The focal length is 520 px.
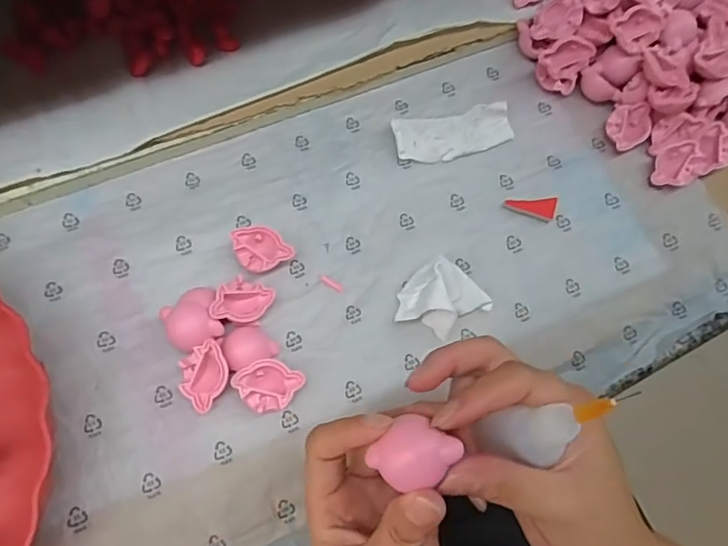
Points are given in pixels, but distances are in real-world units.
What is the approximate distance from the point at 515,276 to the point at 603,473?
14.1 cm

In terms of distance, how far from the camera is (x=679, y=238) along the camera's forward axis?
344mm

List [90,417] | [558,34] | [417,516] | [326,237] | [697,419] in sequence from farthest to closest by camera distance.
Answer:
[697,419]
[558,34]
[326,237]
[90,417]
[417,516]

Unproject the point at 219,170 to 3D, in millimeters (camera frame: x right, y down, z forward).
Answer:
(-96, -68, 346)

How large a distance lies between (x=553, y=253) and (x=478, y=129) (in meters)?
0.100

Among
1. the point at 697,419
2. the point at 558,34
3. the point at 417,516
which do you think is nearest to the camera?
the point at 417,516

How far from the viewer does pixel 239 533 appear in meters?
0.272

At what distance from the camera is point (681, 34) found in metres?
0.355

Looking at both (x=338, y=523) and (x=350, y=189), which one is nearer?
(x=338, y=523)

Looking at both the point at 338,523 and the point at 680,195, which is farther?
the point at 680,195

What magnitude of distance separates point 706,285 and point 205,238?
1.058ft

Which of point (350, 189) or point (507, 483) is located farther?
point (350, 189)

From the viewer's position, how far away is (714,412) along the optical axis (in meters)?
1.347

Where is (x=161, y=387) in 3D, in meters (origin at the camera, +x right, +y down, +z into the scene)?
(-0.113, 0.064, 0.292)

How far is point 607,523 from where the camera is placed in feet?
0.699

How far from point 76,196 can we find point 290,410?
0.193 m

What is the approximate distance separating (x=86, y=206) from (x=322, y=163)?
15.2cm

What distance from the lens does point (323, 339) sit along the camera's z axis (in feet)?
1.014

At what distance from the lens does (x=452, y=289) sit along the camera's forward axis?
318mm

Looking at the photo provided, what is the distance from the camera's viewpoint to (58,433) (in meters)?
0.278

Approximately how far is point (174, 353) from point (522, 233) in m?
0.227

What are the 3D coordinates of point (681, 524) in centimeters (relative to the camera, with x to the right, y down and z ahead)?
(94.9, 75.0, 156.6)

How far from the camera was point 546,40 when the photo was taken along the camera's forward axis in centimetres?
37.9
